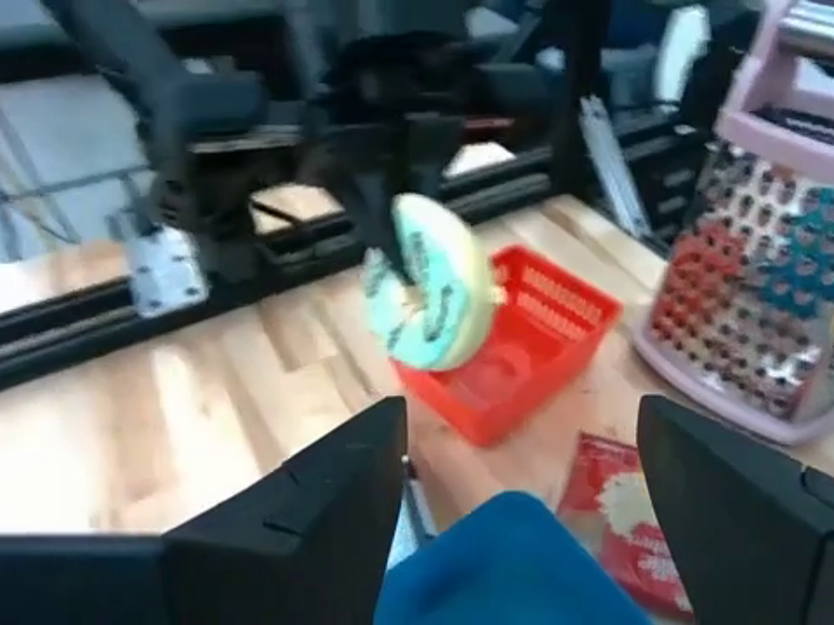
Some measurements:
Prompt: Relative to the gripper, how far over to the left or right is the doughnut near (x=428, y=285)?
Response: left: 32 millimetres

Prompt: What's the depth of the doughnut near (x=428, y=285) in this frame?
Response: around 257 millimetres

Prompt: What forward distance along the gripper's pointing direction separates the fingertips from the basket near (x=513, y=339)?
Response: around 333 millimetres

